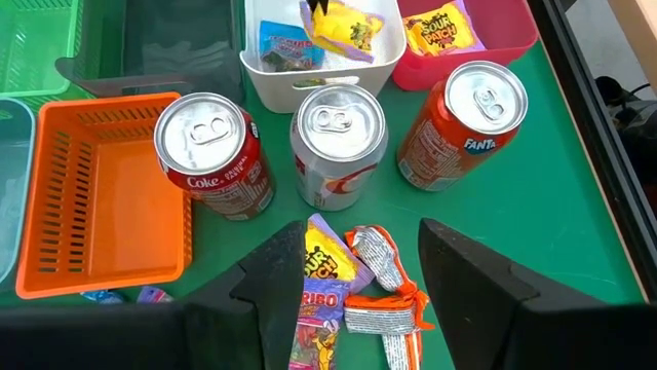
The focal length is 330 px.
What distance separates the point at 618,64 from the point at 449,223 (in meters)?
1.53

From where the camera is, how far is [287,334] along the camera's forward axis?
82mm

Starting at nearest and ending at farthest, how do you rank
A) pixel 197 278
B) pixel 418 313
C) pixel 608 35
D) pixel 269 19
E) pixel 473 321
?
1. pixel 473 321
2. pixel 418 313
3. pixel 197 278
4. pixel 269 19
5. pixel 608 35

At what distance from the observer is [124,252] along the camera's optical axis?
0.29 meters

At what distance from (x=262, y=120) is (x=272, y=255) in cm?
27.6

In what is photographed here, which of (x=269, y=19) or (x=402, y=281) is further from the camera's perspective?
(x=269, y=19)

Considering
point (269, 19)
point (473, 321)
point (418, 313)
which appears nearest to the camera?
point (473, 321)

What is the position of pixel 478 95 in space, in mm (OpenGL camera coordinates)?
(99, 58, -215)

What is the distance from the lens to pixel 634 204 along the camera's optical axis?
1.025ft

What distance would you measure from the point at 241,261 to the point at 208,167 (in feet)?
0.42

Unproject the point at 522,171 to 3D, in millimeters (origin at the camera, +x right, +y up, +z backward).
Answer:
(198, 14, -335)

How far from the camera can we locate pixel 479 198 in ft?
1.06

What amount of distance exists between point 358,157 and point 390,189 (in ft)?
0.43

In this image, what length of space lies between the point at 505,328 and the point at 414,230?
25.5 cm

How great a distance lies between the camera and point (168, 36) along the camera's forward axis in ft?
1.19

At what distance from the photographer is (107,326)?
3.5cm

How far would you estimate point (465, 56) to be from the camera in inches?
11.67

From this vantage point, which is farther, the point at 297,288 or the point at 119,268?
the point at 119,268

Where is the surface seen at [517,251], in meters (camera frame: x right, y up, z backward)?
(0.180, -0.062, -0.311)

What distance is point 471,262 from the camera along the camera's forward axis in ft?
0.24

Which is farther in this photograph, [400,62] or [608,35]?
[608,35]

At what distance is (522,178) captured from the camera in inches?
13.09

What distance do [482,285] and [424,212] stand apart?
0.841 feet
